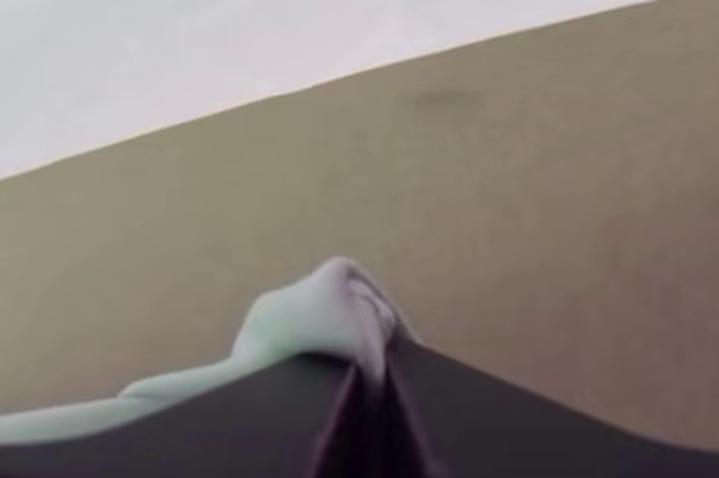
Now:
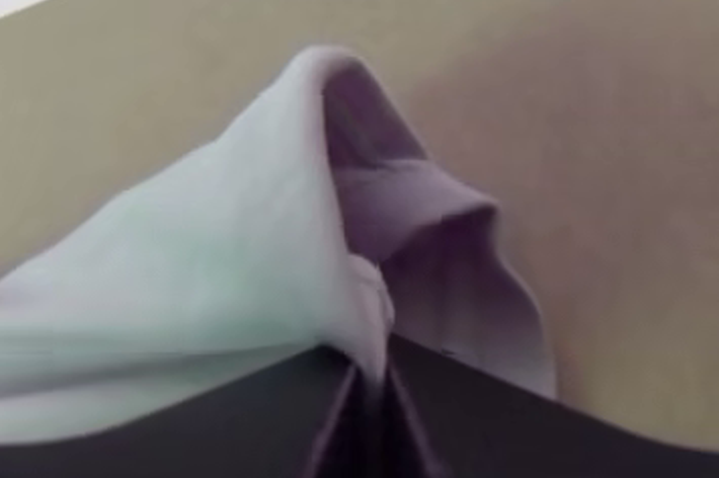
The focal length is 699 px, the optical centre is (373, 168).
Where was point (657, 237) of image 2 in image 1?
[693, 320]
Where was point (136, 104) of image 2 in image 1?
[262, 220]
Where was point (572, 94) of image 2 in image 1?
[625, 214]
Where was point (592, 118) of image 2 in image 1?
[642, 232]
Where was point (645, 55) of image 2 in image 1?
[683, 181]
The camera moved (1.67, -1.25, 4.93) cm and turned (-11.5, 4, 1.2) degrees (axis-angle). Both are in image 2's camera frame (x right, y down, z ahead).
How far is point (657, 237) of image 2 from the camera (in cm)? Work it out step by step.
In image 1: (693, 320)
Lens distortion: too large to triangulate
Estimated depth ≈ 16.2 cm
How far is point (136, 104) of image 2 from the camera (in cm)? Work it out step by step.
In image 1: (262, 220)
Lens distortion: too large to triangulate
Estimated depth ≈ 23.6 cm
